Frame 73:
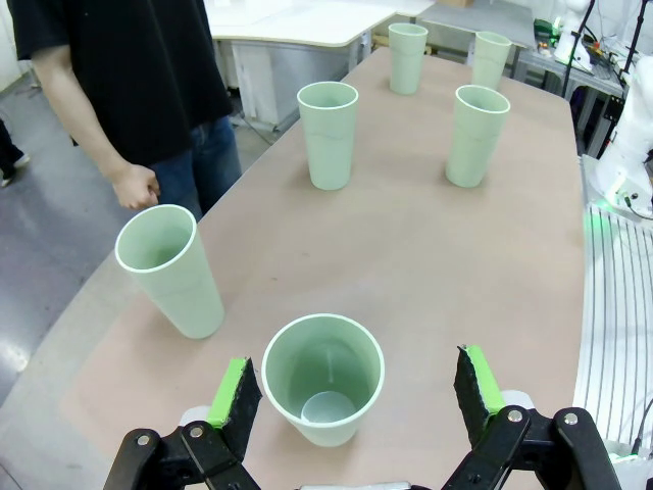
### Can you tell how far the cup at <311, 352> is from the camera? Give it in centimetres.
I'd estimate 32 centimeters.

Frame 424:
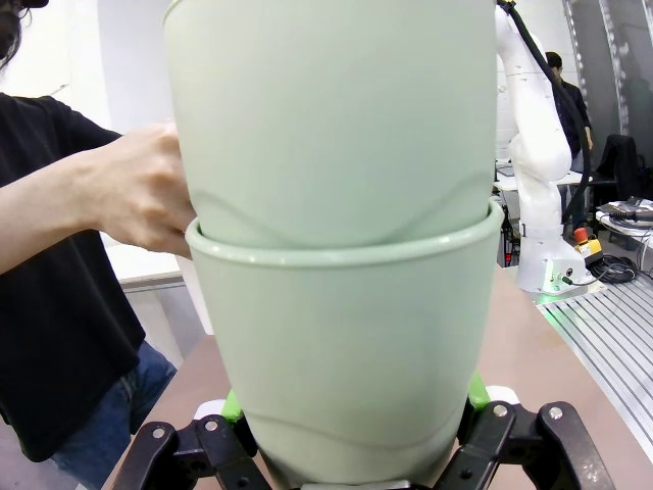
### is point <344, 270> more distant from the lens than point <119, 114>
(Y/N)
N.

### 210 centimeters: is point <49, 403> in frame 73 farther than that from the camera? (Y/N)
N.

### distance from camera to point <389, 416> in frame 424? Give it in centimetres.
Somewhere near 8 centimeters.

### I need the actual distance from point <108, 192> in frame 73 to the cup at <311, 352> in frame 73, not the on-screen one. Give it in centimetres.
Roughly 225 centimeters in a straight line.

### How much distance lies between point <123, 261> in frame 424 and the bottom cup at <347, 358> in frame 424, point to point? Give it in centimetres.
Straight line: 149 centimeters.

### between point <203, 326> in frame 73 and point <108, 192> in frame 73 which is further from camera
That would be point <108, 192> in frame 73.

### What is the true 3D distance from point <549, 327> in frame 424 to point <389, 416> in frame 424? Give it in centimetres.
The distance is about 53 centimeters.

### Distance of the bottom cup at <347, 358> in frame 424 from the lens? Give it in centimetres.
Depth: 7 centimeters.

